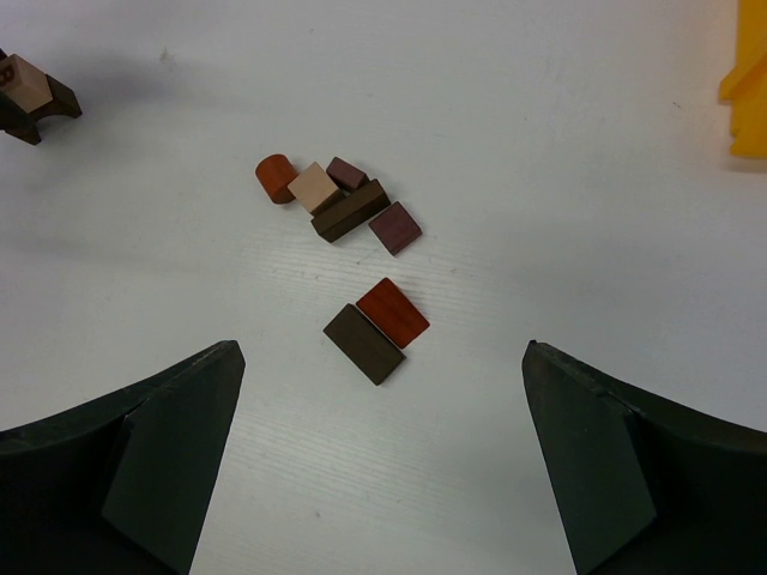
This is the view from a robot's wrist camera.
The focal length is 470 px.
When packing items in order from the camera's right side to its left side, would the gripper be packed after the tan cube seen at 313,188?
No.
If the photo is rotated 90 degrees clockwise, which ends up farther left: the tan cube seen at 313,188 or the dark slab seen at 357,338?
The dark slab.
